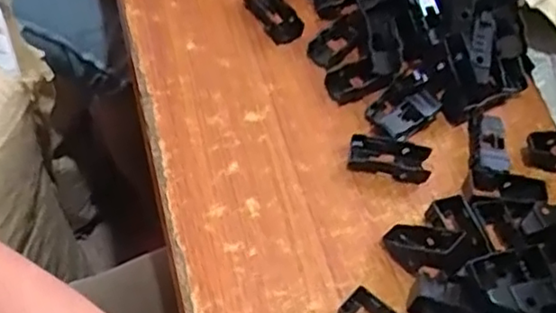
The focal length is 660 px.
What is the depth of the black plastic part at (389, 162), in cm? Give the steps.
Edge pixels: (348, 155), (430, 172)
Actual span ≈ 5.7 cm
Span in the image = √((430 - 348)² + (172 - 155)²) = 84 px
Depth = focal length × actual span / span in the image = 660 × 5.7 / 84 = 44.8 cm
